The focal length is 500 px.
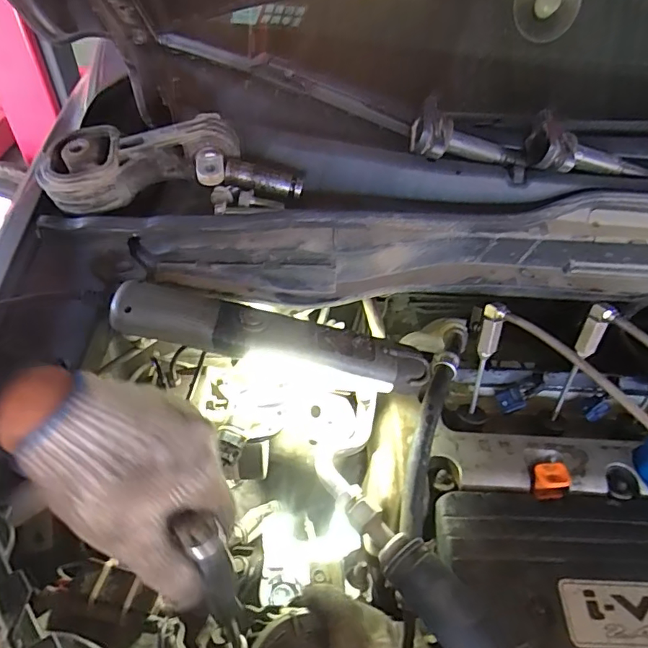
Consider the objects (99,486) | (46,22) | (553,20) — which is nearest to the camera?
(99,486)

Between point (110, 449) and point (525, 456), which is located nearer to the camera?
point (110, 449)

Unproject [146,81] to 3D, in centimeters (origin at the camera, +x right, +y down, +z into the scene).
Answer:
(-20.4, -27.9, 56.8)

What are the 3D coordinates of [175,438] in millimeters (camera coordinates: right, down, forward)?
(-88, 68, 293)

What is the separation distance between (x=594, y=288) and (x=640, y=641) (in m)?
0.328

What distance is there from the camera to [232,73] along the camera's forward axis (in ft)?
2.036

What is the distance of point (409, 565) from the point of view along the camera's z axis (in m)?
0.374

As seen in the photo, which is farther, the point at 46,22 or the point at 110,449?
the point at 46,22

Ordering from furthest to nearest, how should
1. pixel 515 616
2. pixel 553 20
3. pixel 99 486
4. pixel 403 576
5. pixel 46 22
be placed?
pixel 553 20, pixel 46 22, pixel 515 616, pixel 403 576, pixel 99 486

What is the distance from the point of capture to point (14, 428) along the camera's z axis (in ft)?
0.871

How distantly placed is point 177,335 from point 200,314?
0.096 ft

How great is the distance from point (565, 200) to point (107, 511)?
18.78 inches

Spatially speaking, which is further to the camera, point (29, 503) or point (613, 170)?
point (613, 170)

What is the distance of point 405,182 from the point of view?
52.1 cm

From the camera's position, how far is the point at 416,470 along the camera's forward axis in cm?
45.8

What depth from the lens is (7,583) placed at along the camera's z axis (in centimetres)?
32.4

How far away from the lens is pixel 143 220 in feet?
1.635

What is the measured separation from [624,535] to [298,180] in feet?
1.552

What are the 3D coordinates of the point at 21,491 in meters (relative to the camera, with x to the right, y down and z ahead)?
(-0.239, 0.132, 0.391)

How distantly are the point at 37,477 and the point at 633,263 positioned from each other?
578 mm

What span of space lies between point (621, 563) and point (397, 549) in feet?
0.759

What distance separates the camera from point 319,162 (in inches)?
20.92

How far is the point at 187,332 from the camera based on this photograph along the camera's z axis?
45.1cm
